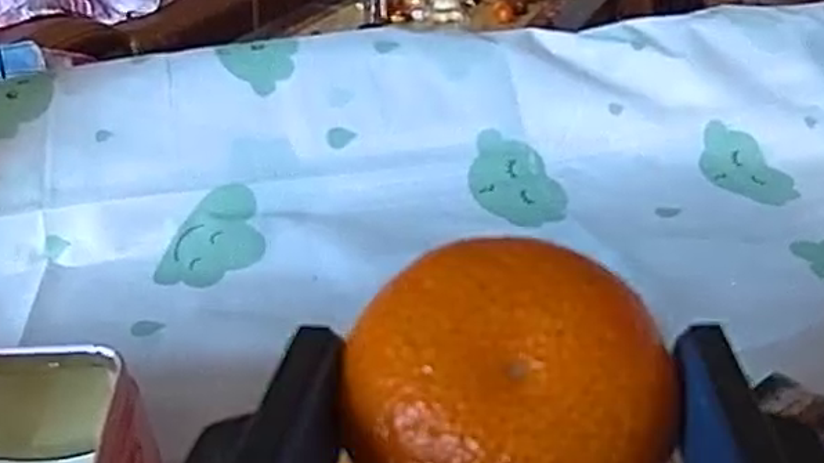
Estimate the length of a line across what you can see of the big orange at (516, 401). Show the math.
Physical size ≈ 4.3 cm
Edge pixels: (340, 401), (676, 401)
Size in pixels = 676 − 340 = 336 px
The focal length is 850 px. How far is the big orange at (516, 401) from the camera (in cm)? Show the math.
Depth = focal length × physical size / size in pixels = 850 × 4.3 / 336 = 10.9 cm
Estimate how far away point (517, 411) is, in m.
0.098
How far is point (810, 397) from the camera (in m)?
0.209
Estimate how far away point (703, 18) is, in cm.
49.3
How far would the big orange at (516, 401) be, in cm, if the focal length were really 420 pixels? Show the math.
Depth = focal length × physical size / size in pixels = 420 × 4.3 / 336 = 5.4 cm
